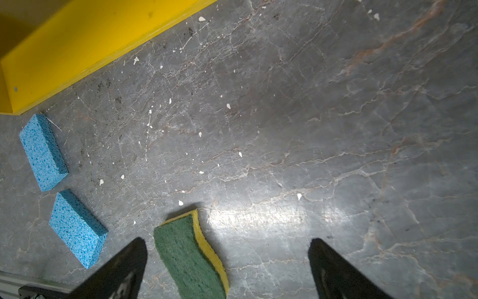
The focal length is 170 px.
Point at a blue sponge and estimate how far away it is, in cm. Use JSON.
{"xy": [73, 223], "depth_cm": 29.8}
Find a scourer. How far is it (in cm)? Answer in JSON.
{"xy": [191, 261], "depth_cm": 21.2}
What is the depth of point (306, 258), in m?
0.190
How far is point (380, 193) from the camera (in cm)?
16.2
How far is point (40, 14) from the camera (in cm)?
28.3
